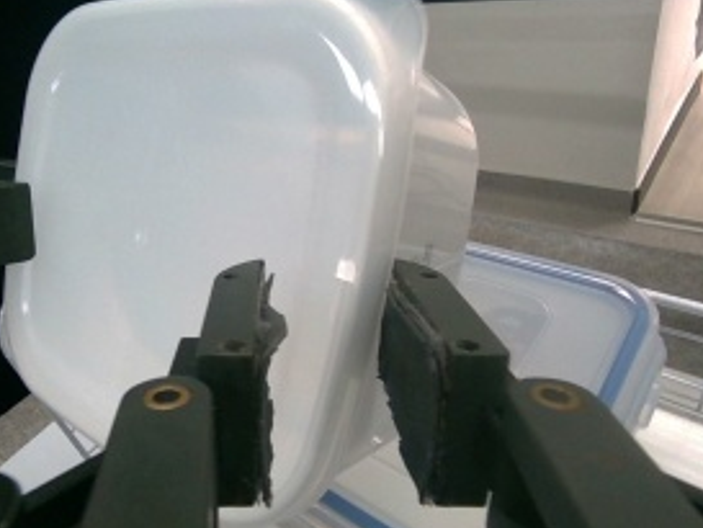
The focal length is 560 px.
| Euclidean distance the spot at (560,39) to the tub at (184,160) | 153 cm |
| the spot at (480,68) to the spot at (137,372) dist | 162 cm |
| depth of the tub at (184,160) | 14 cm |
